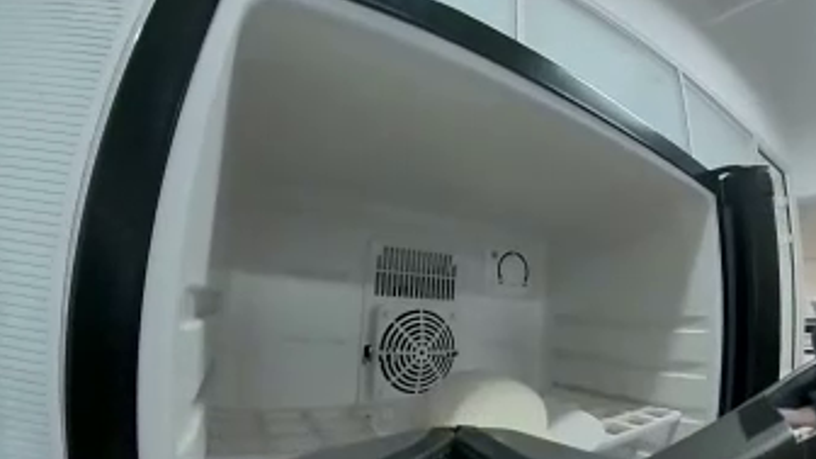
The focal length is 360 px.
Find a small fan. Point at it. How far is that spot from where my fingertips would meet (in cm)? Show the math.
Where the fingertips would meet: pixel (479, 420), depth ≈ 11.0 cm
Small fan: pixel (414, 348), depth ≈ 32.0 cm
Forward = object depth − fingertip depth = 32.0 − 11.0 = 21.0 cm
Right of the fingertips ≈ -4.4 cm
Down from the fingertips ≈ 3.3 cm
Distance = √(forward² + right² + down²) = √(21.0² + (-4.4)² + 3.3²) = 21.7 cm
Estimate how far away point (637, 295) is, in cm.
32.7
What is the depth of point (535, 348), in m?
0.41
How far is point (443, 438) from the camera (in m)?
0.10
